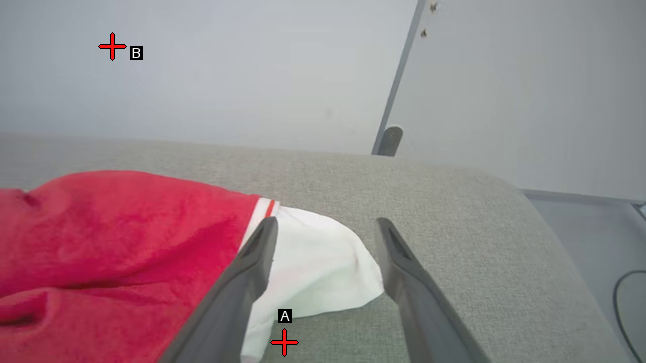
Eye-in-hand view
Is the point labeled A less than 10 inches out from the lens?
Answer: Yep
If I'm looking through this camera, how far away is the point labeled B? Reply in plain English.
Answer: About 14.8 inches from the camera.
